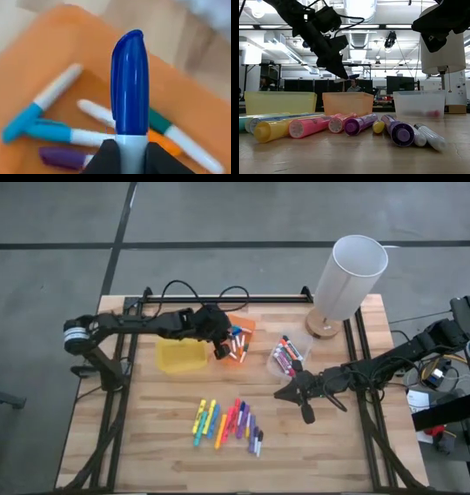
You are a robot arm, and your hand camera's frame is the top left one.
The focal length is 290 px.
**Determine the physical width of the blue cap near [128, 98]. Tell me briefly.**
About 1.3cm across.

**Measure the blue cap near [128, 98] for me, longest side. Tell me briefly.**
Estimated 3.6cm.

